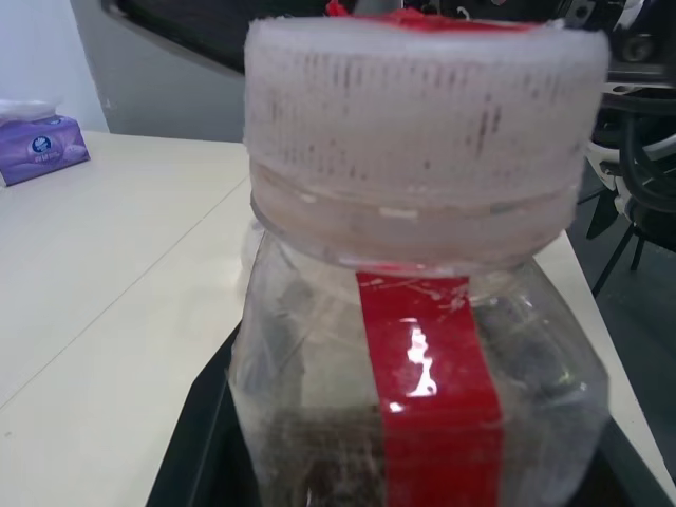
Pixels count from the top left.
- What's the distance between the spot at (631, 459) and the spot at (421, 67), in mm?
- Roughly 70mm
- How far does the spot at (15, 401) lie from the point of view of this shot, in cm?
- Roughly 27.2cm
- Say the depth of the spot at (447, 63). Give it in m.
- Roughly 0.070m
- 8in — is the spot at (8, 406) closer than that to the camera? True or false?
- False
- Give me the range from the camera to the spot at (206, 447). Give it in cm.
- Roughly 5.8cm
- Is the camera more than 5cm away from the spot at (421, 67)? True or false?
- True
